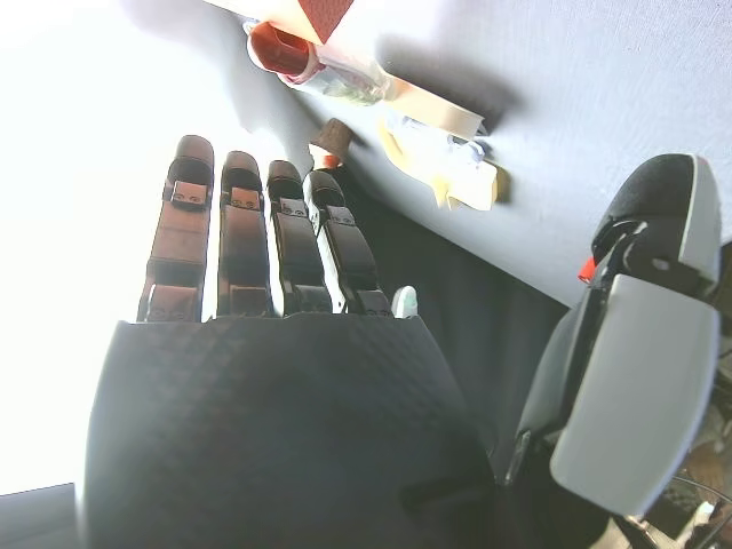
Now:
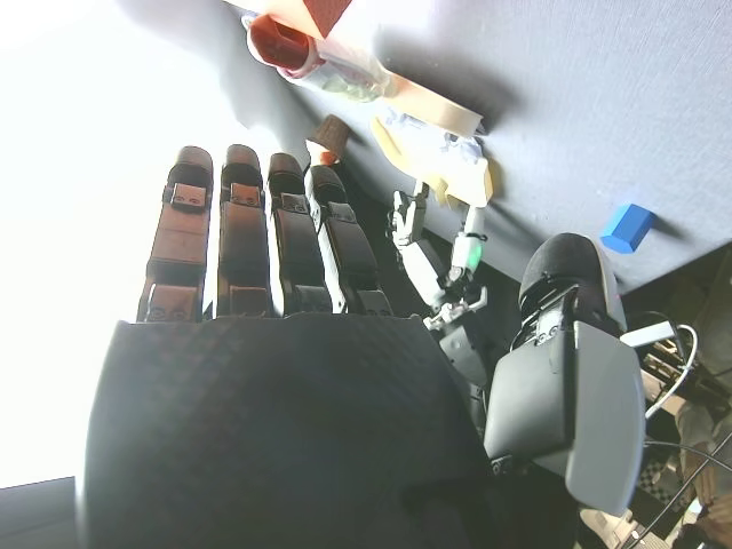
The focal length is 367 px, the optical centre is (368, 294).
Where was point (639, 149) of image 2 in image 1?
[642, 147]
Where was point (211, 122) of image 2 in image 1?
[214, 128]
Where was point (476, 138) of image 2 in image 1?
[478, 140]
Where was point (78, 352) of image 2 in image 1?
[85, 357]
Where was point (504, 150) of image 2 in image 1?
[506, 151]
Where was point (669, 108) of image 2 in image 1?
[671, 106]
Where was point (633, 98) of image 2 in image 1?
[634, 97]
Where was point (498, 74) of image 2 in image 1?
[498, 75]
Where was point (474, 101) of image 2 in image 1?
[474, 102]
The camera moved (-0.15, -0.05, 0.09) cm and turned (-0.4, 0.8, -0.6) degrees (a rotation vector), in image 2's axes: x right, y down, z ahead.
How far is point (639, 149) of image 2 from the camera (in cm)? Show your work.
Match in image 1: (642, 147)
Lens distortion: too large to triangulate
Depth by eye ≈ 27.1 cm
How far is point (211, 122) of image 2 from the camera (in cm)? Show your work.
Match in image 1: (214, 128)
Lens distortion: small
Without the rotation = (214, 128) rotated by (0.4, -0.8, 0.6) degrees = (209, 122)
Shift in x = 209 - 211 = -2 px, too small to triangulate
Depth by eye ≈ 56.3 cm
